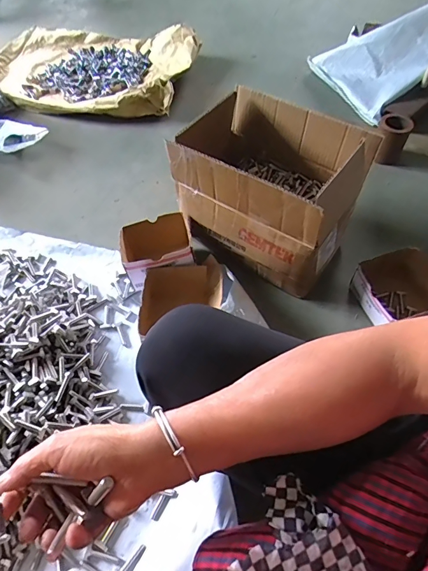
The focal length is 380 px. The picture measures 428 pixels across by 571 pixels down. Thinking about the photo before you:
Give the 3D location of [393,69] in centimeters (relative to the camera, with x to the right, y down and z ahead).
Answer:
(46.2, -55.3, 96.9)

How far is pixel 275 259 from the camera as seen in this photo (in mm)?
757

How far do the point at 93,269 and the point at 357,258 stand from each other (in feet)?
2.112

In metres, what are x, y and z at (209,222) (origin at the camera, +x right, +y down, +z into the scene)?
(-0.010, -0.136, 0.810)

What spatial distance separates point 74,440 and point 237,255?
23.51 inches

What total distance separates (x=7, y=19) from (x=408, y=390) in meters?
2.044

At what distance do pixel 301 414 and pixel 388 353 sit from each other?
8.2 cm

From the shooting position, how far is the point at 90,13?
1581 millimetres

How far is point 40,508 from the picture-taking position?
30.2 centimetres

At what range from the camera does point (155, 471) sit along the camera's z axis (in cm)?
27.7

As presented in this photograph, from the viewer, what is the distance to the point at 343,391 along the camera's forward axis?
0.917 feet

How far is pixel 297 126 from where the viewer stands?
29.47 inches

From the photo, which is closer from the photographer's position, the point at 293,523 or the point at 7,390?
the point at 293,523

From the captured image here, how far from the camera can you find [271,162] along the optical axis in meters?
0.892

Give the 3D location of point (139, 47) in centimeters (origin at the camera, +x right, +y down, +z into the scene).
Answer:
(-27.0, -85.7, 136.1)

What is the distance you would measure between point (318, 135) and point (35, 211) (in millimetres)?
734

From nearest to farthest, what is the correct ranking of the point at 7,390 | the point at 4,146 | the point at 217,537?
the point at 217,537 < the point at 7,390 < the point at 4,146

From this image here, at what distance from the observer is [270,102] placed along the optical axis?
0.750 m

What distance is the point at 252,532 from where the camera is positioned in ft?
0.972

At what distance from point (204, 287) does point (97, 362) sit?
0.268 meters

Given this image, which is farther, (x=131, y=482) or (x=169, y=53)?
(x=169, y=53)

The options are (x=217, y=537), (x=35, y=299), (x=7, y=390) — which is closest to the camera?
(x=217, y=537)
